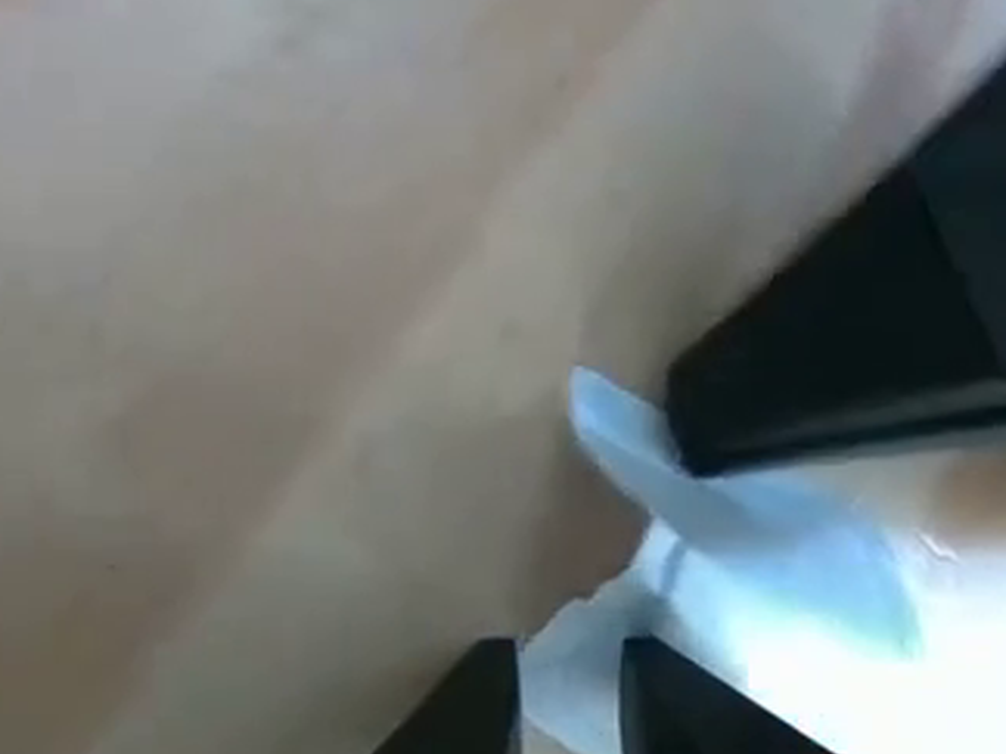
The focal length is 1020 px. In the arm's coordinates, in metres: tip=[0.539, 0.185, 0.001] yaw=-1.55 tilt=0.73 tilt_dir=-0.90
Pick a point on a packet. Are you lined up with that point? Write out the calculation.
Packet: pixel (588, 628)
Spot straight below the gripper: (558, 693)
Offset right in the image ≈ 0.004 m
Offset up in the image ≈ 0.007 m
Image right, in the arm's axes = (cos(yaw), sin(yaw)) = (cos(-1.55), sin(-1.55)) = (0.021, -1.000)
Image up, in the arm's axes = (-sin(yaw), cos(yaw)) = (1.000, 0.021)
Move = offset right × image right + offset up × image up = 0.004 × (0.021, -1.000) + 0.007 × (1.000, 0.021) = (0.007, -0.004) m
New position = tip + move = (0.539, 0.185) + (0.007, -0.004) = (0.546, 0.181) m
Length of the move = √(0.007² + (-0.004)²) = 0.008 m
Lined up (within 0.02 m)? 0.008 < 0.02, so yes
